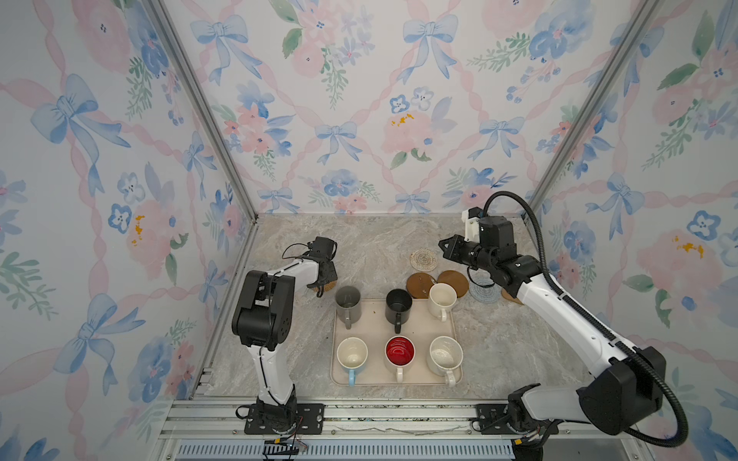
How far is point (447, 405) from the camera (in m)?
0.786
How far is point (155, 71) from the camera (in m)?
0.714
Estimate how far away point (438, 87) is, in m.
0.869
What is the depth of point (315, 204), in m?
1.225
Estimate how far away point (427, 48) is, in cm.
79.7
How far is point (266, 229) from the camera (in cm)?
118.9
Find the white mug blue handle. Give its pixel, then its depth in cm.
(352, 353), 84.4 cm
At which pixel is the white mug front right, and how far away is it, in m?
(445, 353), 0.853 m
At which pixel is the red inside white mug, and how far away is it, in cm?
(400, 350), 85.4 cm
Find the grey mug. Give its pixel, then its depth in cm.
(348, 298), 88.3 cm
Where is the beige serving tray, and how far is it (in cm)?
(422, 327), 91.8 cm
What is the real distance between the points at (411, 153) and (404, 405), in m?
0.817
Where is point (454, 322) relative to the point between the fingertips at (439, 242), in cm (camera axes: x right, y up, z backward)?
7.2, -25.5, -11.0
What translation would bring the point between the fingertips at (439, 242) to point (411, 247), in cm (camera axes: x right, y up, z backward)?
-3.7, -1.5, -32.3
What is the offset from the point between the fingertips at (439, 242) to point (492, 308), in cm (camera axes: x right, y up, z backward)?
21.2, -21.8, -15.1
